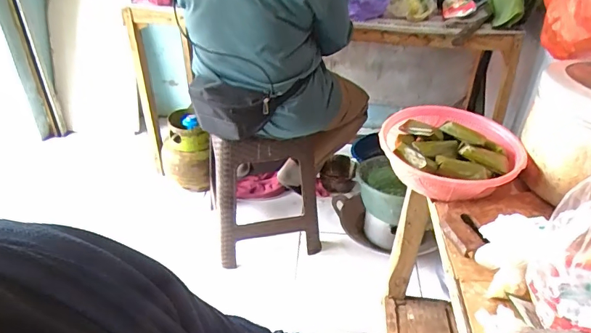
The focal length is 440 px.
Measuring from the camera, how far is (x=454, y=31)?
133.8cm

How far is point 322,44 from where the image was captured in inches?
44.82

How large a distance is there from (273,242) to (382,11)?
0.849 metres

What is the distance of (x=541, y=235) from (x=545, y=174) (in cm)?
19.4

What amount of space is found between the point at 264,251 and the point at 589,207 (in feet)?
3.541

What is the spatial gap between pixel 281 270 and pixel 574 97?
42.98 inches

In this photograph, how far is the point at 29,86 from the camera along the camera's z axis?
6.976 ft

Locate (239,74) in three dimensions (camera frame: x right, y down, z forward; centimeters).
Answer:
(-14.8, -24.5, 115.9)

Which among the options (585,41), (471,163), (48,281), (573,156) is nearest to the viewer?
(48,281)

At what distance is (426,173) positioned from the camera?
724 mm

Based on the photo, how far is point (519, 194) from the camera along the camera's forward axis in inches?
30.40

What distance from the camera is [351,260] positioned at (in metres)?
1.471

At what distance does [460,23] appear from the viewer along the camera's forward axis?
1.336m

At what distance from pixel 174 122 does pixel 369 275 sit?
0.974 meters

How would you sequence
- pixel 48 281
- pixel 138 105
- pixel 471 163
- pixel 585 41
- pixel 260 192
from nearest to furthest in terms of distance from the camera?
1. pixel 48 281
2. pixel 471 163
3. pixel 585 41
4. pixel 260 192
5. pixel 138 105

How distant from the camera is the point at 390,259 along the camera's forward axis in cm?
132.7

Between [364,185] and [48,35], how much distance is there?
5.813 ft

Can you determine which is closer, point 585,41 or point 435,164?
point 435,164

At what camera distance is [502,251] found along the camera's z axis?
61.1cm

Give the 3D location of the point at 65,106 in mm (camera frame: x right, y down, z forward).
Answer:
(-1120, -292, 2120)

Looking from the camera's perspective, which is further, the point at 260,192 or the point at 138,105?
the point at 138,105

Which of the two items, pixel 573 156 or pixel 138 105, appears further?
pixel 138 105

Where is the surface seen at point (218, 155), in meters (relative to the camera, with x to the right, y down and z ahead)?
(-0.231, -0.031, 1.298)
